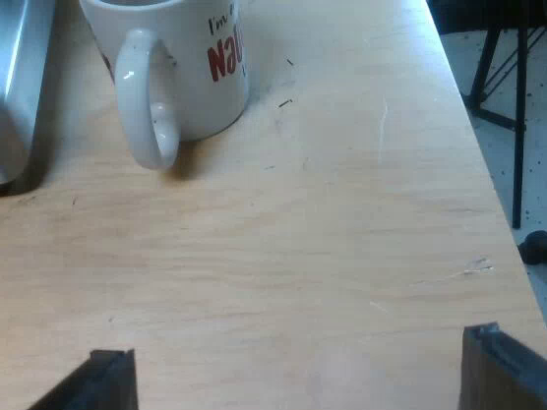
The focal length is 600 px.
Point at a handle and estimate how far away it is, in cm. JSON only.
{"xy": [150, 125], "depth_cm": 29.8}
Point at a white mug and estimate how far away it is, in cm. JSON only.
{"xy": [173, 53], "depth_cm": 30.9}
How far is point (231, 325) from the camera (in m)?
0.303
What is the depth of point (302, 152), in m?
0.362
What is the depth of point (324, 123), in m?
0.373
